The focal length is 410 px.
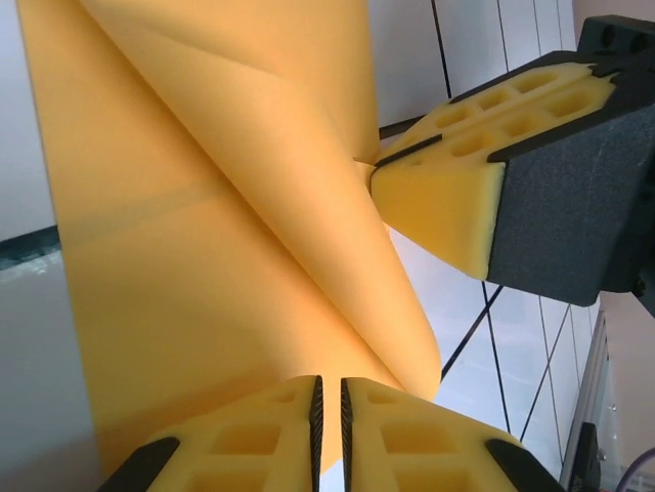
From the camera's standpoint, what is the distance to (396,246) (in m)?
0.144

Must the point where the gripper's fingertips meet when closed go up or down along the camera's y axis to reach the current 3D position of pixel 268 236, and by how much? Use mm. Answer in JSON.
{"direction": "up", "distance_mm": 37}

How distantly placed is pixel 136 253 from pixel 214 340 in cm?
2.5

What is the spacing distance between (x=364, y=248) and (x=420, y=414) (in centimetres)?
4.1

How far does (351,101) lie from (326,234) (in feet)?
0.170

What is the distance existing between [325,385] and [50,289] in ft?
0.238

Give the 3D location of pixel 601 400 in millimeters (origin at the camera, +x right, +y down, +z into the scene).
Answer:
(336, 185, 488)

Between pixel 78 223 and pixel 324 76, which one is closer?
pixel 78 223

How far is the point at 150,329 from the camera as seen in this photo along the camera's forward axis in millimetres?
75

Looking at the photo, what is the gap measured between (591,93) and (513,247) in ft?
0.134

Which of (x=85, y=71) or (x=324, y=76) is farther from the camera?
(x=324, y=76)

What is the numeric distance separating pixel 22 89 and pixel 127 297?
0.120 feet

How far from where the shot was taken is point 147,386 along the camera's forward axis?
0.245 ft

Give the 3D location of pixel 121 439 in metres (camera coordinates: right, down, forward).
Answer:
(-0.036, 0.034, 0.071)

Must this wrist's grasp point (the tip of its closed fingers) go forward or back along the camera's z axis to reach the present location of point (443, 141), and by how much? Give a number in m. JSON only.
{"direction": "forward", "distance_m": 0.018}

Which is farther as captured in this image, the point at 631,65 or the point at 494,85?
the point at 494,85

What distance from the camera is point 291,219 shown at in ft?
0.297

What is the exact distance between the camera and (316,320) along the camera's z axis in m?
0.110

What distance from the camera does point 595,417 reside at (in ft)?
1.487

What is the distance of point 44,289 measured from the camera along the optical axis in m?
0.063

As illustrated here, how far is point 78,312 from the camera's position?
0.066m

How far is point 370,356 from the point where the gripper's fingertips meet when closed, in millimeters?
37

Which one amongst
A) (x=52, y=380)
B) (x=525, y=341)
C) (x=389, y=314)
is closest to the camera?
(x=52, y=380)

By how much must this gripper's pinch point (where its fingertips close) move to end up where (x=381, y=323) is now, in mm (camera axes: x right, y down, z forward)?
(14, -13, 19)

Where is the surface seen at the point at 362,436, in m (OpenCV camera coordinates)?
(0.006, 0.030, 0.065)

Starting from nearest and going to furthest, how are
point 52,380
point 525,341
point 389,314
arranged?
point 52,380
point 389,314
point 525,341

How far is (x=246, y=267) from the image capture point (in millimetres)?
93
